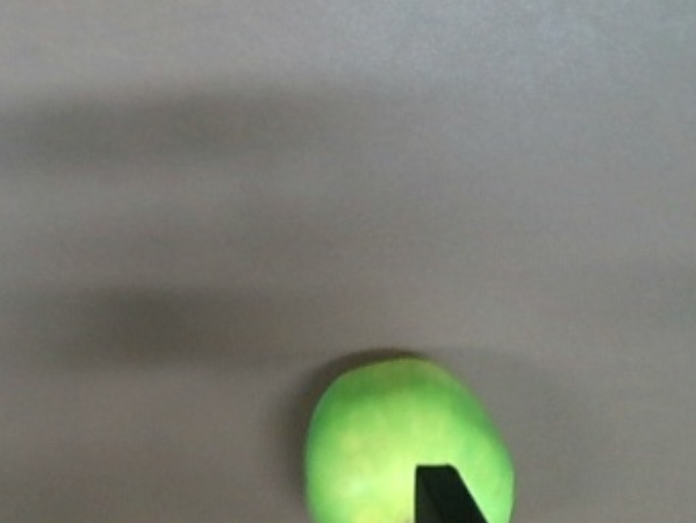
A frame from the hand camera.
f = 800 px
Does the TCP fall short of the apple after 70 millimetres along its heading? Yes
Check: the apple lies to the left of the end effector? No
